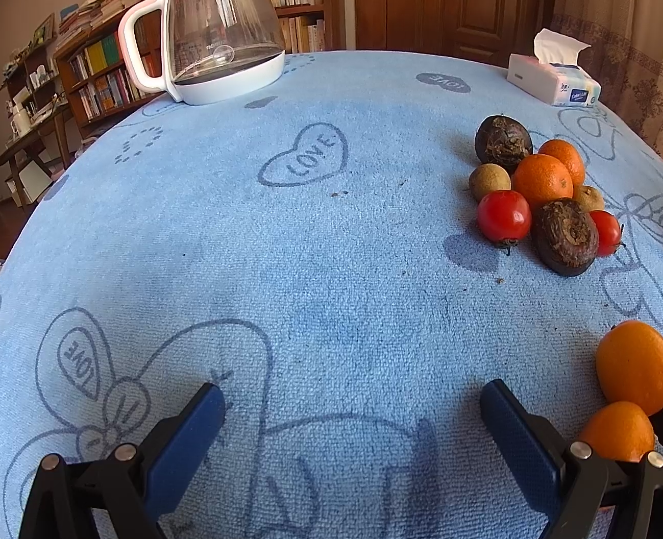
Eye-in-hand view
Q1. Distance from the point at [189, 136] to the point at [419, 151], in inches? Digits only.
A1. 7.8

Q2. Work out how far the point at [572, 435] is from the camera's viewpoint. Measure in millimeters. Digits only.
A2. 82

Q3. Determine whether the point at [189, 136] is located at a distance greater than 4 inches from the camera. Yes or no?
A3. Yes.

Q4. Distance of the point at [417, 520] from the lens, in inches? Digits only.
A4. 2.9

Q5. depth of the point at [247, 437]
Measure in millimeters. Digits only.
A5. 97

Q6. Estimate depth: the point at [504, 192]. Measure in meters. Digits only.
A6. 0.138

